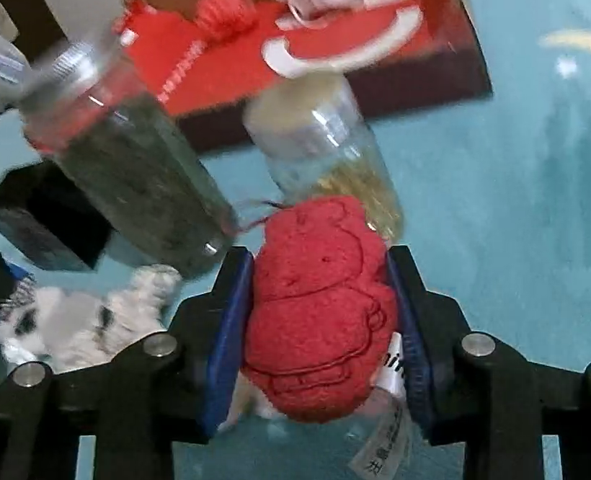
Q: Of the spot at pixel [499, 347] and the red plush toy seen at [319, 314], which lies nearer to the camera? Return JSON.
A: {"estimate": "spot at pixel [499, 347]"}
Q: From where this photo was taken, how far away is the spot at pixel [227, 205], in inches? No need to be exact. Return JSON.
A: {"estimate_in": 9}
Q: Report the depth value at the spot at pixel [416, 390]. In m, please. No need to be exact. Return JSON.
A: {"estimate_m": 0.08}
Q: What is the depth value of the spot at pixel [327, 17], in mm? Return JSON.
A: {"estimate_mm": 360}
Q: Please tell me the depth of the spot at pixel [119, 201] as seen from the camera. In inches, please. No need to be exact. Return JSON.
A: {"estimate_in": 7}
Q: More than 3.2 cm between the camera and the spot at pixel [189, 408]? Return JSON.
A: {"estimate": true}
